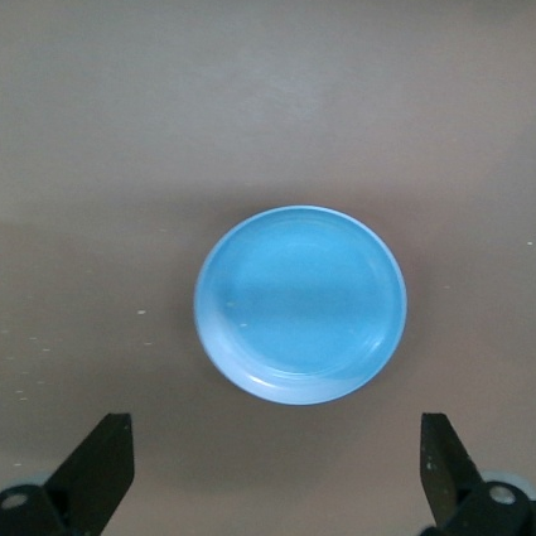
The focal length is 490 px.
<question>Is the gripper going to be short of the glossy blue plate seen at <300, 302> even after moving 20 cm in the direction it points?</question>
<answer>yes</answer>
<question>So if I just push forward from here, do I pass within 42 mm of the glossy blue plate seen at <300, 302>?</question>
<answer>yes</answer>
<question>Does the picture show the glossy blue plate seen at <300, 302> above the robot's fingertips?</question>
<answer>yes</answer>
